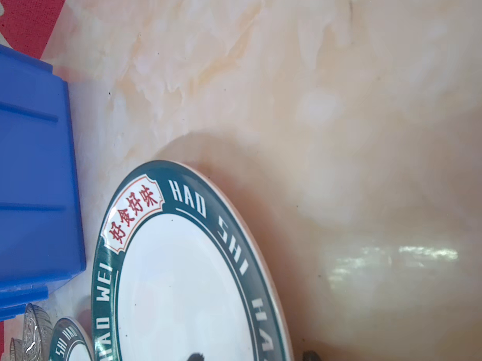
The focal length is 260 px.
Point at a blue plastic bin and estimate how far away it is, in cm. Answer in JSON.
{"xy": [7, 221], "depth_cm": 22.1}
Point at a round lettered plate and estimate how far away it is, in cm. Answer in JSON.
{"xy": [183, 295], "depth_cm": 14.6}
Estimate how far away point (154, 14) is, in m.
0.178
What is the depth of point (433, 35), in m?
0.075
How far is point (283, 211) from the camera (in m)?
0.109
